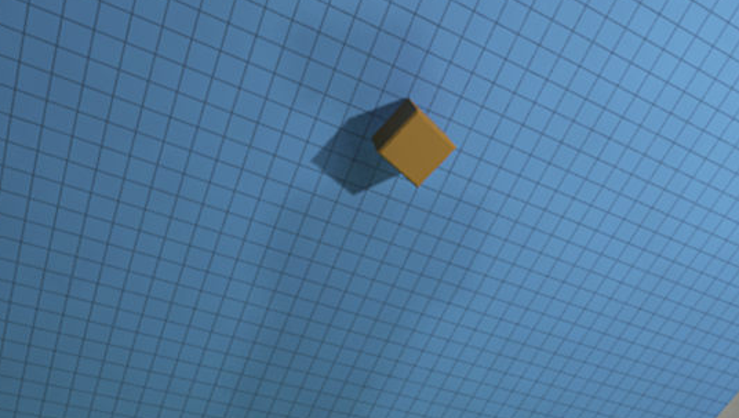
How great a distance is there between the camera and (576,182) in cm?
35.6

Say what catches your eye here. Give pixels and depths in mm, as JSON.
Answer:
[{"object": "cube", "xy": [412, 142], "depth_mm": 302}]

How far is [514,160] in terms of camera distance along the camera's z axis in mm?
346

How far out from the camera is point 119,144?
319 mm

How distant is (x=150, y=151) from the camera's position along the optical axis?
1.056 ft

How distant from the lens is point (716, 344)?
1.401 feet

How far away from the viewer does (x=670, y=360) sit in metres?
0.43

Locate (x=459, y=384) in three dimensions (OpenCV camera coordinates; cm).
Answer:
(7.0, 13.6, 41.4)

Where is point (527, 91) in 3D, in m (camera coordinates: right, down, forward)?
(0.095, -0.069, 0.329)

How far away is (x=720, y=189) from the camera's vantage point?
36.9cm

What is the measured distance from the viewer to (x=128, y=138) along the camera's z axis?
31.8 centimetres
